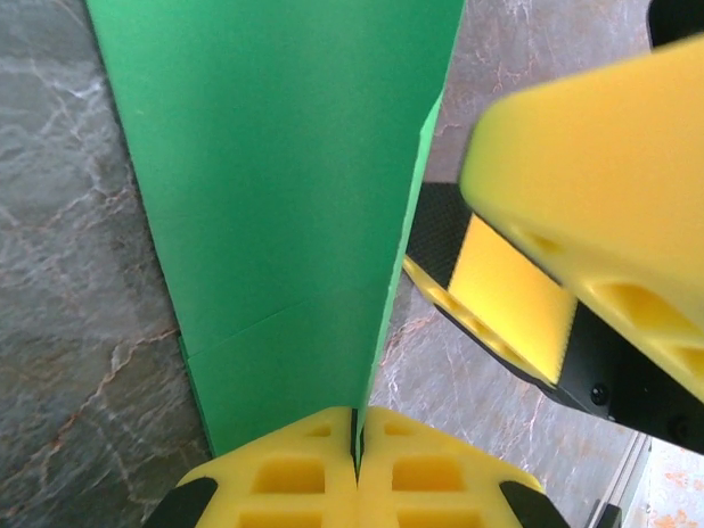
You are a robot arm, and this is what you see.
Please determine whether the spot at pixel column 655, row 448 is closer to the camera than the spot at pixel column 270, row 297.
No.
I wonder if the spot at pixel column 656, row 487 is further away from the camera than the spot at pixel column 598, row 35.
Yes.
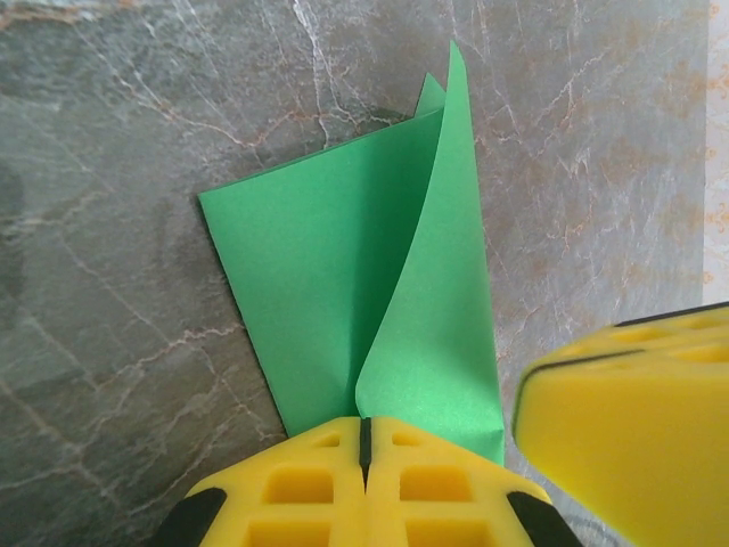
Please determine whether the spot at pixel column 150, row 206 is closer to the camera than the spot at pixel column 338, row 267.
Yes.
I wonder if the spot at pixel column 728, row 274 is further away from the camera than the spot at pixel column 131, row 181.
Yes.
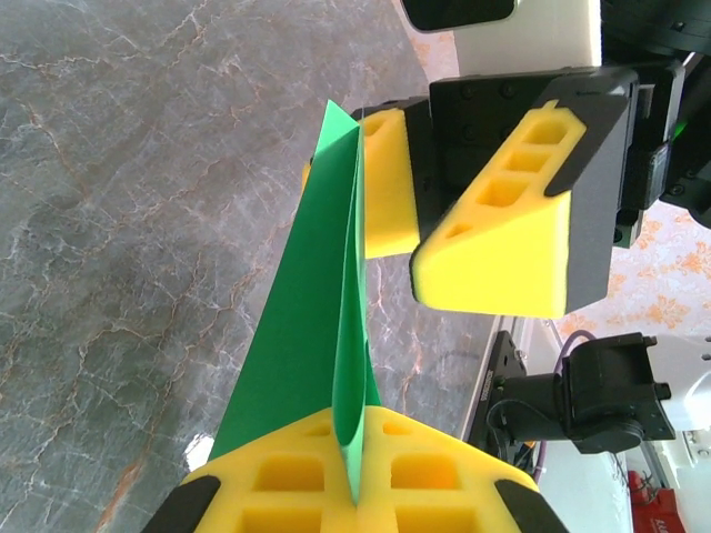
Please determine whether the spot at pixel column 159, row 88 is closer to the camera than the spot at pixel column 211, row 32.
Yes.
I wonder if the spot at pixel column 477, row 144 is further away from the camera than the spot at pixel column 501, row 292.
Yes.
